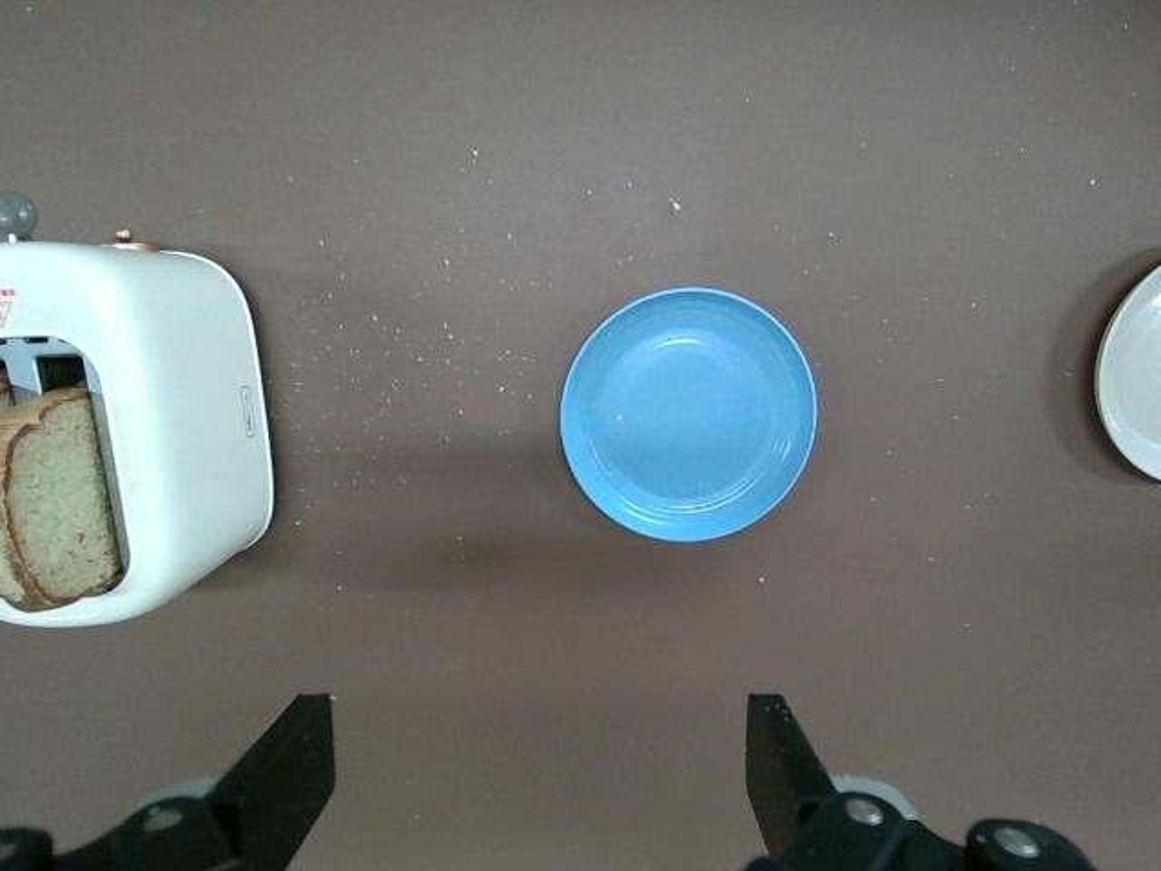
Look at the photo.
Ranking the toaster and the blue plate by depth, the farther comes out as the blue plate.
The blue plate is approximately 19.8 centimetres in width.
From the lens, the slice @ [58, 536] is about 36.2 centimetres away.
